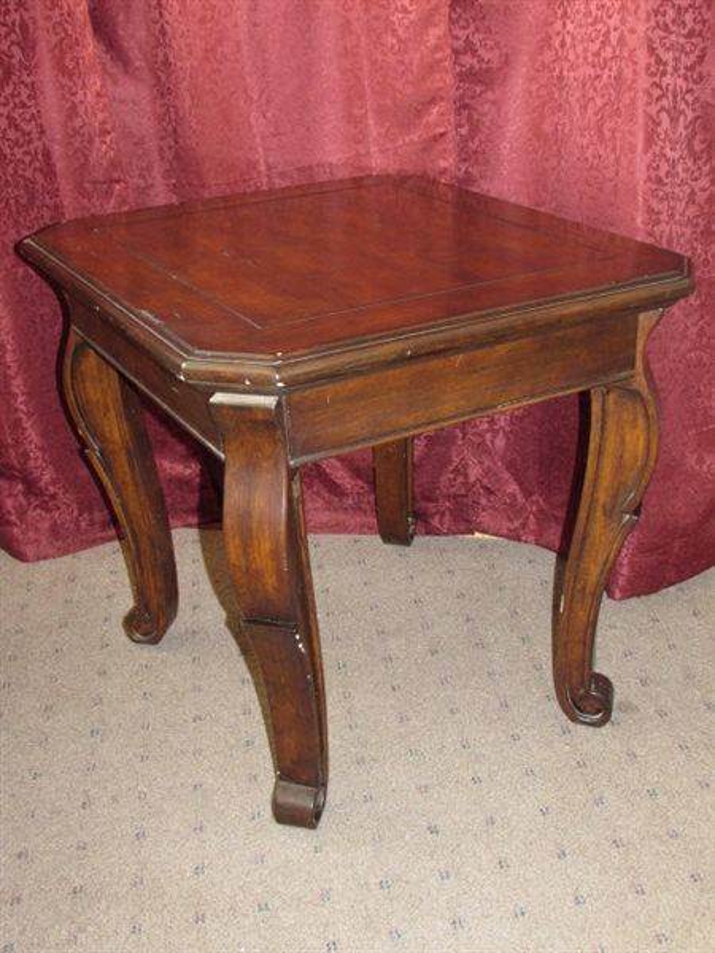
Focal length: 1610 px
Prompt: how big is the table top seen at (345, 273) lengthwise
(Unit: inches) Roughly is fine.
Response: 31 inches

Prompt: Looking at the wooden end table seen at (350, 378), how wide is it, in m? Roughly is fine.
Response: 0.69 meters

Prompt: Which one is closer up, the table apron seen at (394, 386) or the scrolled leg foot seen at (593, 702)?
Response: the table apron

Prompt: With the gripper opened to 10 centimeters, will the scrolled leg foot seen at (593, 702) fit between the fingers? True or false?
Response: true

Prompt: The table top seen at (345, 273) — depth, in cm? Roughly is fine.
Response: 193 centimeters

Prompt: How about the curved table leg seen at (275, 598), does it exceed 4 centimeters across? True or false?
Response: true

